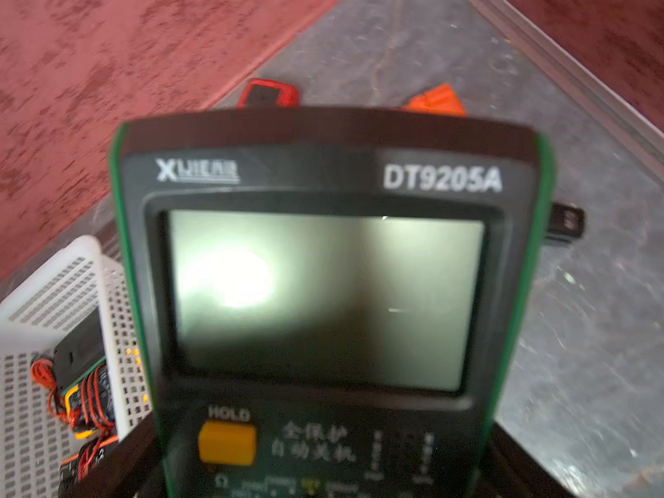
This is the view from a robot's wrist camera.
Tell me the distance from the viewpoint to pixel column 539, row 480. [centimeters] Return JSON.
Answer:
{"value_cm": 6.2}
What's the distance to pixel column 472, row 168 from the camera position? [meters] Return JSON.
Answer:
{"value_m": 0.048}
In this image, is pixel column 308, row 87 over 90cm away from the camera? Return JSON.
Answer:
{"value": false}
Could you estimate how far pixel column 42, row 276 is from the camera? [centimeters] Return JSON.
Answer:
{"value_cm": 35.3}
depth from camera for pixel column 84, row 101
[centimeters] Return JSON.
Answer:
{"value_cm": 39.5}
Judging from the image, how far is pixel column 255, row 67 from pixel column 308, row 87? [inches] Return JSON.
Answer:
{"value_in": 5.1}
